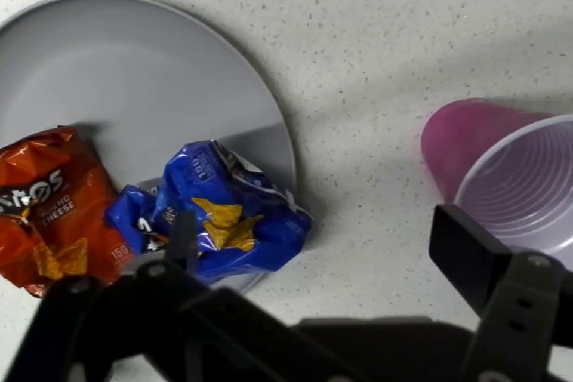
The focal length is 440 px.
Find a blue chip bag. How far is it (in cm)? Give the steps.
Pixel: (253, 221)
Opposite edges: (160, 184), (276, 270)
Size in the image = √((276 - 160)² + (270 - 184)²) = 144 px
Physical size ≈ 10.0 cm
Distance = focal length × physical size / size in the image = 440 × 10.0 / 144 = 30.6 cm
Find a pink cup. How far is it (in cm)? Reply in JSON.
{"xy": [518, 163], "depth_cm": 28.1}
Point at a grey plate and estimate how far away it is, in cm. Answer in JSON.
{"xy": [102, 62], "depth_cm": 31.1}
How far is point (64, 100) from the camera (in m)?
0.324
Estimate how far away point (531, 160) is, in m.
0.275
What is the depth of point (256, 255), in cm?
29.9
